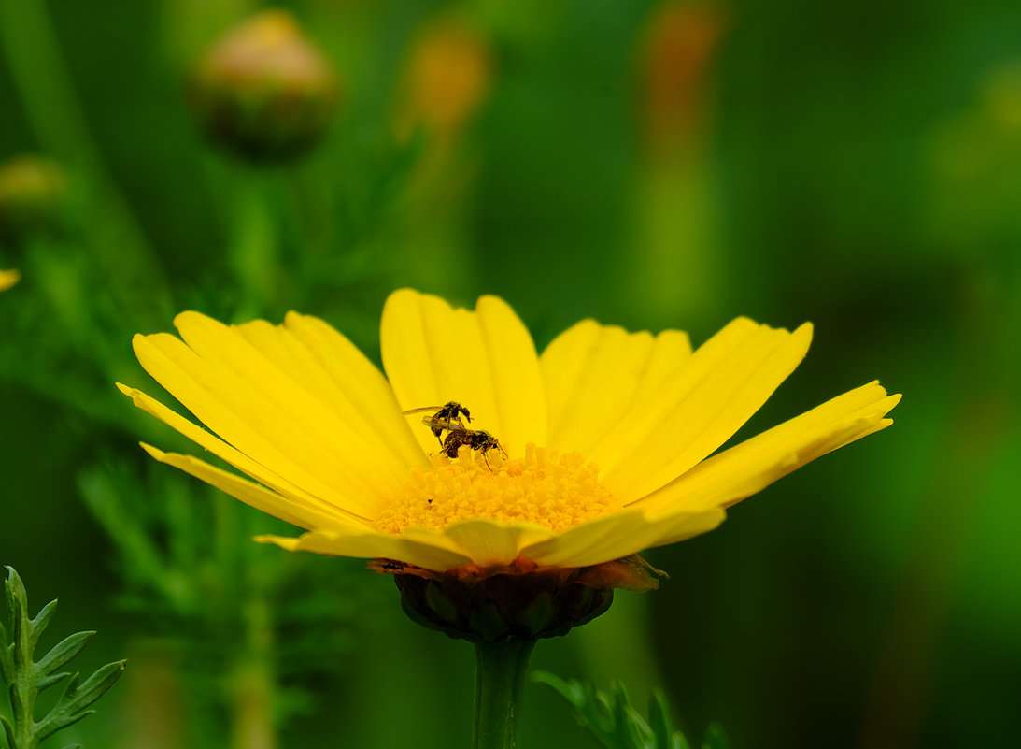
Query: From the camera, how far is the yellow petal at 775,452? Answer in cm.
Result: approx. 10.7 cm
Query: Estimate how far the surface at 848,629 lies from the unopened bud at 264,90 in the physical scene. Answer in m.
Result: approx. 0.101 m
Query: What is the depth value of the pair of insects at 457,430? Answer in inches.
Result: approx. 5.1 in
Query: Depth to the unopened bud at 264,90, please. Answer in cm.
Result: approx. 16.4 cm
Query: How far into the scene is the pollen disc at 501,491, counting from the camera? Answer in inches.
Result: approx. 4.7 in
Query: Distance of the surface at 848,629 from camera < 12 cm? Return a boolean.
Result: false
